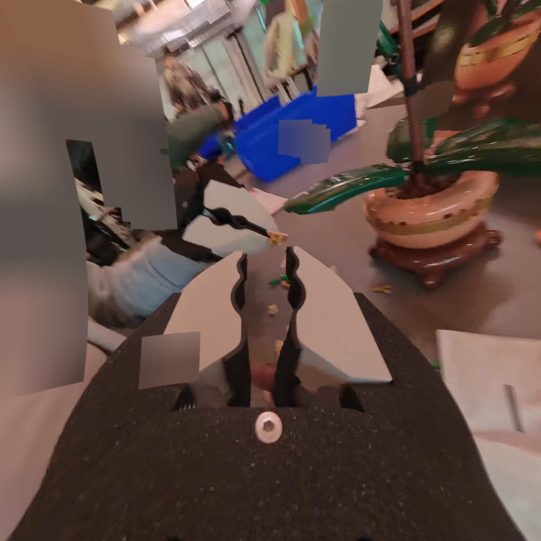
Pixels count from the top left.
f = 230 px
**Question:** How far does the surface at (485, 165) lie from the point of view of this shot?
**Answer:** about 113 mm

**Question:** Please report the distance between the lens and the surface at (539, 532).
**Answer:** about 83 mm

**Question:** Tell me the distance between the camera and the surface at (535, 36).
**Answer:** about 168 mm

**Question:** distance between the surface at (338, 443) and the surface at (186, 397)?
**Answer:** about 40 mm

